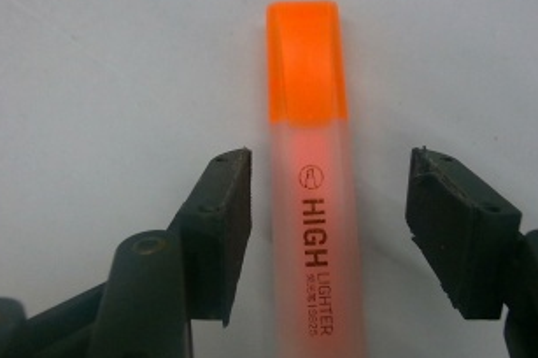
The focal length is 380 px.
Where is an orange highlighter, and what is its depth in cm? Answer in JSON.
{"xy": [316, 232], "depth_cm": 10.6}
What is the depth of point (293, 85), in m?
0.135
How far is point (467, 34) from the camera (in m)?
0.160
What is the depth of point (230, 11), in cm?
15.5
